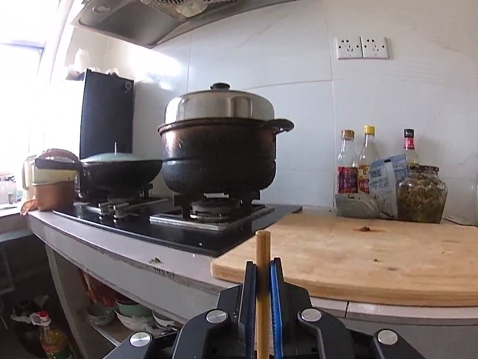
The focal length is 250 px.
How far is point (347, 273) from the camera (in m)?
0.246
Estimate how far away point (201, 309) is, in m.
0.282
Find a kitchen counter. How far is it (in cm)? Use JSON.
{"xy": [371, 313], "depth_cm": 19.9}
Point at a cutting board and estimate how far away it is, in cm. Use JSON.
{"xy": [384, 256], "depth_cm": 28.6}
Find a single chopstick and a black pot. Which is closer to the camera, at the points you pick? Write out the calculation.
Single chopstick: pixel (262, 345), depth ≈ 11.0 cm
Black pot: pixel (220, 143), depth ≈ 45.5 cm
Compare the depths: 11.0 < 45.5
Closer: single chopstick
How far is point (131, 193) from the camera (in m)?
0.742
